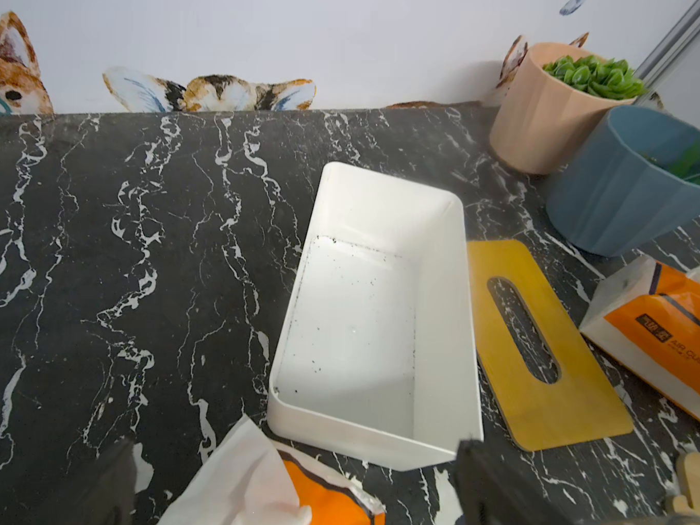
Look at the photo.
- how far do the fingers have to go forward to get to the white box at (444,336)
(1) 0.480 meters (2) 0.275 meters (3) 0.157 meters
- 3
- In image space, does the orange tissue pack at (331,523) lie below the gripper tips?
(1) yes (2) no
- 1
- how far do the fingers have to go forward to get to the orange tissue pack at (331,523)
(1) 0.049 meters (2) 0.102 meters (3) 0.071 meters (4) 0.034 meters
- 1
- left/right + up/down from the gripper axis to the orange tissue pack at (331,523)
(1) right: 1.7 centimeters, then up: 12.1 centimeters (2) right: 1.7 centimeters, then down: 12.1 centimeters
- 2
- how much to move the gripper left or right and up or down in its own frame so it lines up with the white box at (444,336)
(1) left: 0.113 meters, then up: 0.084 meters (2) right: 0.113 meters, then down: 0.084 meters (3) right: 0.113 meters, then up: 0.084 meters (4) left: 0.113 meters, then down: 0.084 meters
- 2
